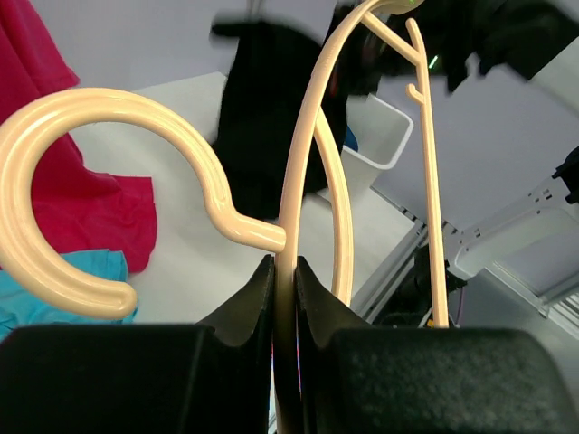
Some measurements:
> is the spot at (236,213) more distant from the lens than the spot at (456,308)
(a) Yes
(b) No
b
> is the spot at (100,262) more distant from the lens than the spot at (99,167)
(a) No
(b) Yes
a
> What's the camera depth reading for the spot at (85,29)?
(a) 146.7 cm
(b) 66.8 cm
b
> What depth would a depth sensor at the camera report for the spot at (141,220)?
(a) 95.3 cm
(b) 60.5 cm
b
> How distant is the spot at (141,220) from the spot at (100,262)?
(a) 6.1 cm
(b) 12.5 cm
b
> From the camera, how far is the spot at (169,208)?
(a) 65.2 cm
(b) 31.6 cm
a
